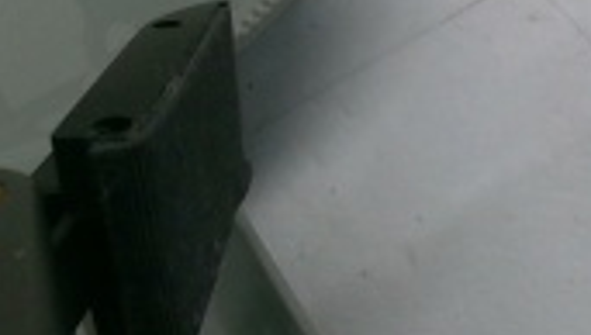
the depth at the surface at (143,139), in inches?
3.0
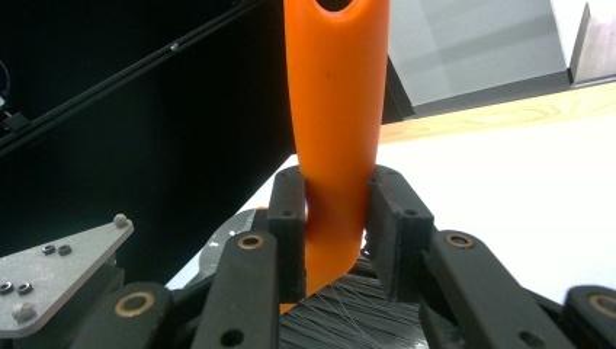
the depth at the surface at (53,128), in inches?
41.5
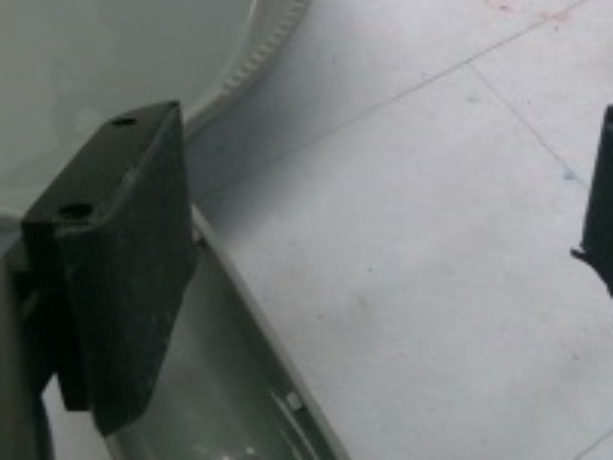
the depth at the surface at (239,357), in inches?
4.2
